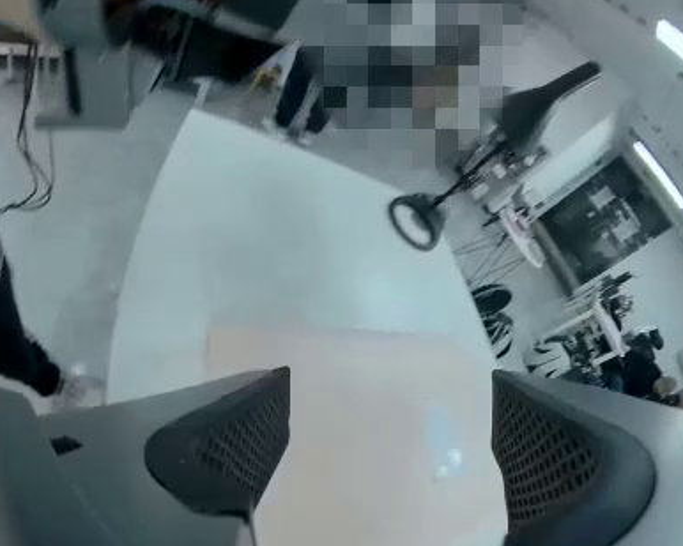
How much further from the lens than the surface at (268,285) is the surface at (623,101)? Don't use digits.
One hundred fifty-four centimetres

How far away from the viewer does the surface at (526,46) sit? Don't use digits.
Two hundred sixty-five centimetres

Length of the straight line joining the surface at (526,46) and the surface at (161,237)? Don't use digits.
Five hundred fifteen centimetres

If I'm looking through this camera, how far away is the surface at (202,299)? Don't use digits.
Twenty-seven centimetres

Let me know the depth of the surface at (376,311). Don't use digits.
Thirty-nine centimetres

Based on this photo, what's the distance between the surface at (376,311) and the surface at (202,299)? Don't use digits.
Twenty-three centimetres

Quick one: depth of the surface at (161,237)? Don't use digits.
Twenty-eight centimetres

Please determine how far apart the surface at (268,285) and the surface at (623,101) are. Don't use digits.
Four hundred fifty-nine centimetres

